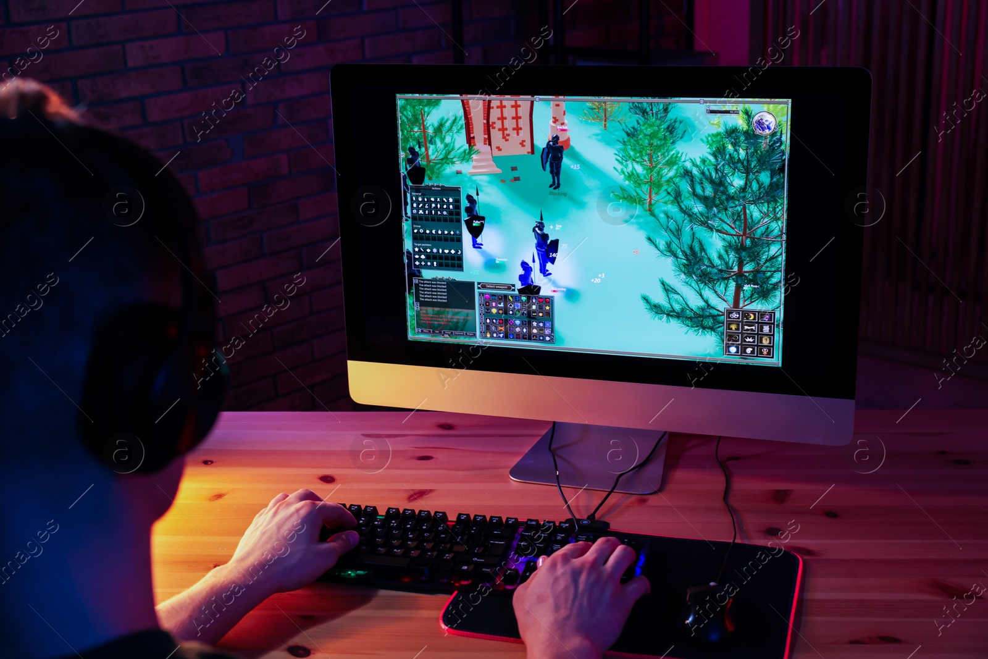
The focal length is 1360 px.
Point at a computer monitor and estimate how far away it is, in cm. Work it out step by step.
Pixel: (604, 250)
Edges: (343, 230), (857, 273)
Size in pixels = √((857 - 343)² + (273 - 230)²) = 516 px
Real size ≈ 56.1 cm
Distance = focal length · real size / size in pixels = 1360 · 56.1 / 516 = 147.9 cm
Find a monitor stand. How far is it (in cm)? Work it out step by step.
Pixel: (595, 457)
Edges: (512, 467), (664, 457)
Size in pixels = √((664 - 512)² + (467 - 457)²) = 152 px
Real size ≈ 17.8 cm
Distance = focal length · real size / size in pixels = 1360 · 17.8 / 152 = 159.3 cm
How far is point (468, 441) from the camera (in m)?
1.66
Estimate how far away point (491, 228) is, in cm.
151.9
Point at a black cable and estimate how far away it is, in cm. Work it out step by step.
Pixel: (729, 509)
Edges: (719, 438), (719, 582)
Size in pixels = 582 - 438 = 144 px
Real size ≈ 16.2 cm
Distance = focal length · real size / size in pixels = 1360 · 16.2 / 144 = 153.0 cm
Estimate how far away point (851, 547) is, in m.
1.39
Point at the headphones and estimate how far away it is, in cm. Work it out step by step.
Pixel: (152, 345)
Edges: (146, 472), (158, 164)
Size in pixels = √((158 - 146)² + (472 - 164)²) = 308 px
Real size ≈ 21.8 cm
Distance = focal length · real size / size in pixels = 1360 · 21.8 / 308 = 96.3 cm
